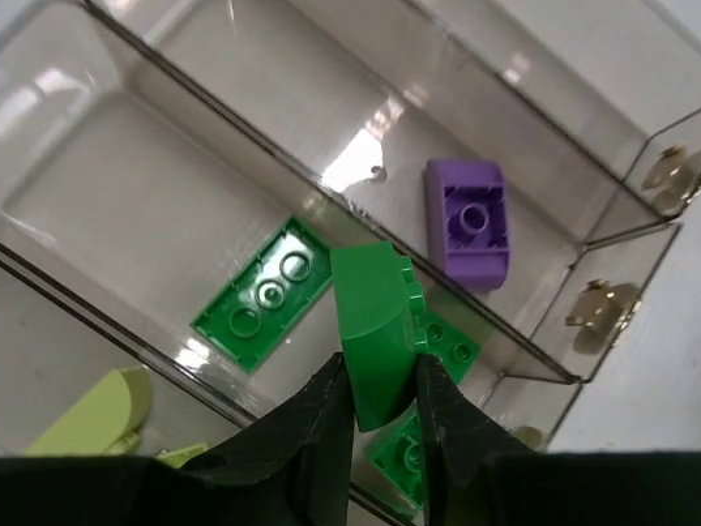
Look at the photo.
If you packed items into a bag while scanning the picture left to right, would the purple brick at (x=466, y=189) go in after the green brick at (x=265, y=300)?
yes

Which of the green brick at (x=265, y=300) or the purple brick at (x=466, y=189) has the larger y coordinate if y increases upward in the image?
the purple brick

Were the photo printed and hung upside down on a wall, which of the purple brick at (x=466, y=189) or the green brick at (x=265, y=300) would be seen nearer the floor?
the purple brick

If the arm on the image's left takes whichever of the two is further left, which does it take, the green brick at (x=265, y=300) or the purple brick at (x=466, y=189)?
the green brick

